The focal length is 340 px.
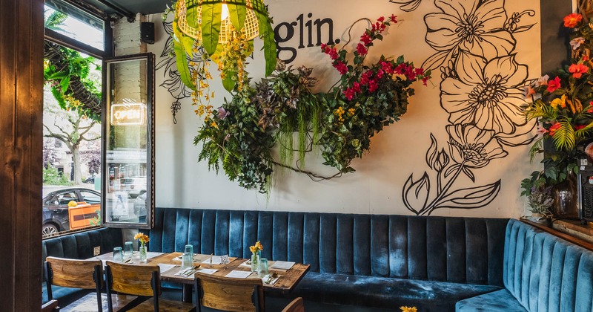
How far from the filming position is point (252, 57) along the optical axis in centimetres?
394

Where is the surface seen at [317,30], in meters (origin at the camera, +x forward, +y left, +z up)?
(3.73, -0.23, 1.37)

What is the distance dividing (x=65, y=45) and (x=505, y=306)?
15.8 feet

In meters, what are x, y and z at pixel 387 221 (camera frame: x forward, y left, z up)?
(3.33, -0.89, -0.64)

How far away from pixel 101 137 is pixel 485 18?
435 cm

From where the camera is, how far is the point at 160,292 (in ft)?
7.20

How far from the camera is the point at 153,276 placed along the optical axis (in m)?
2.12

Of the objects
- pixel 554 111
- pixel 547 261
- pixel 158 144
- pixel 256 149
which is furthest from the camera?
pixel 158 144

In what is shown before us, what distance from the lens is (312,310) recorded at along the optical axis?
10.00ft

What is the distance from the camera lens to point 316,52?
3.72m

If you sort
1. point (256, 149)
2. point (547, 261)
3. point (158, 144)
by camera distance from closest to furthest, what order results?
point (547, 261)
point (256, 149)
point (158, 144)

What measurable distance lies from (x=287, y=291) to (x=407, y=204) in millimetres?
1724

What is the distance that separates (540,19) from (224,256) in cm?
355

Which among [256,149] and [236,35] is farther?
[256,149]

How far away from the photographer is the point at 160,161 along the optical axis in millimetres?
4270

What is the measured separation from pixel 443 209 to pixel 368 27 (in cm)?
200

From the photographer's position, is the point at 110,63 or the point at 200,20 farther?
the point at 110,63

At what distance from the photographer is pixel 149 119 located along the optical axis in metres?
3.94

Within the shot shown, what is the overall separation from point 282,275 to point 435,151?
1.94 meters

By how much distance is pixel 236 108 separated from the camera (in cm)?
361

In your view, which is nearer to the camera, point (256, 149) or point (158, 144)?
point (256, 149)

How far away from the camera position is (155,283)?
2125 mm

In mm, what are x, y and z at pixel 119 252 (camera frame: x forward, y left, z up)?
(2824, 1460, -799)
